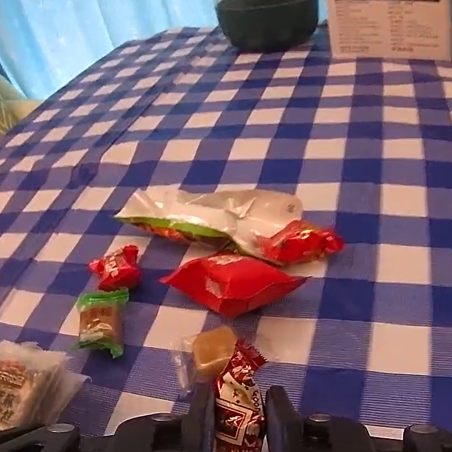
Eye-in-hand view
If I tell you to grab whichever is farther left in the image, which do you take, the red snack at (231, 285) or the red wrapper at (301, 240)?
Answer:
The red snack.
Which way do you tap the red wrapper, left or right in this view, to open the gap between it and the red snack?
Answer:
Right.
